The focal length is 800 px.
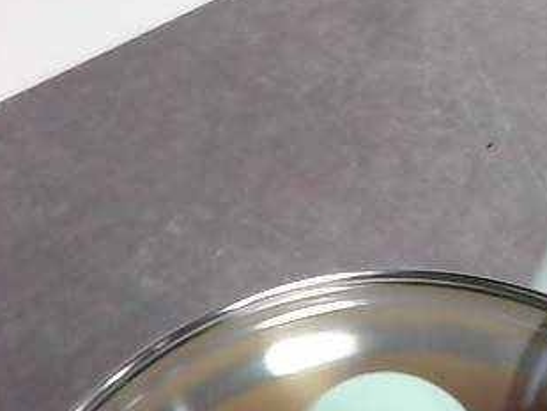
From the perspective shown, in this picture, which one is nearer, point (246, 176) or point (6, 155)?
point (246, 176)

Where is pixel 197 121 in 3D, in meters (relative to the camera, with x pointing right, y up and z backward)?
(-0.048, 0.053, -0.534)

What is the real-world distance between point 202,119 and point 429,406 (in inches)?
16.81

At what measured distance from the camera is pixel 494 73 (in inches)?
21.20

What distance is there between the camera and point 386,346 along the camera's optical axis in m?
0.200

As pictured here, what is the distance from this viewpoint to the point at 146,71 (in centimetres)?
59.0

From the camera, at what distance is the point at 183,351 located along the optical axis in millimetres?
195

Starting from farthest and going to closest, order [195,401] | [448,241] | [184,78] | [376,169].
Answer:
[184,78] > [376,169] > [448,241] > [195,401]

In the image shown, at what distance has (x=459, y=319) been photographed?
20.0 centimetres

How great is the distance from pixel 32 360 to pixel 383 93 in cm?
27.6

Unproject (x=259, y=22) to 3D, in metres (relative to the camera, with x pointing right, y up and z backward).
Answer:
(-0.009, 0.137, -0.628)

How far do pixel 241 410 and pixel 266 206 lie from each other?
27.3 centimetres

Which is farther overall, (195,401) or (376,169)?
(376,169)

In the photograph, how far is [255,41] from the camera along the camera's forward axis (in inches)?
23.90

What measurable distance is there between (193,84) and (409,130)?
0.518ft

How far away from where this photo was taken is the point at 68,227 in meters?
0.467

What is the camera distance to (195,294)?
41.3cm

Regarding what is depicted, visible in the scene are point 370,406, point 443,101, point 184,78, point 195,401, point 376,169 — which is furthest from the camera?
point 184,78

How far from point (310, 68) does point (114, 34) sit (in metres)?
0.150

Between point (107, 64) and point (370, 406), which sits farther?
point (107, 64)

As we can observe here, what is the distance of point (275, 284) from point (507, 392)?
22.8cm

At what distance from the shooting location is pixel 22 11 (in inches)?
22.38

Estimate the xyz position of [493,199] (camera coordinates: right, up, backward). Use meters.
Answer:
(0.122, 0.004, -0.441)
